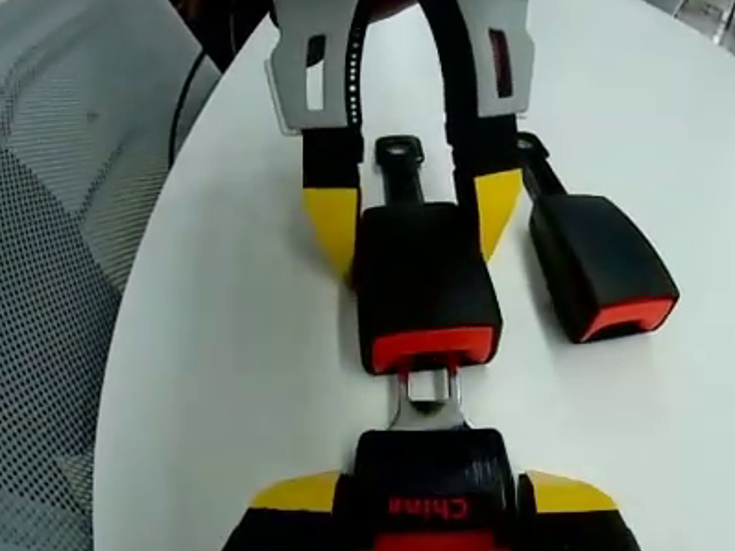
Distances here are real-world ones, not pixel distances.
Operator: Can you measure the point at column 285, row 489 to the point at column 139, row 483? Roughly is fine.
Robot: 8 cm
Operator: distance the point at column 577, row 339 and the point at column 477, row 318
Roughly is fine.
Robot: 5 cm
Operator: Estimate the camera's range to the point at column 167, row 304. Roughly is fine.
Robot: 17 cm
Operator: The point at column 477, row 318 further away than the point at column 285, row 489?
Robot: yes
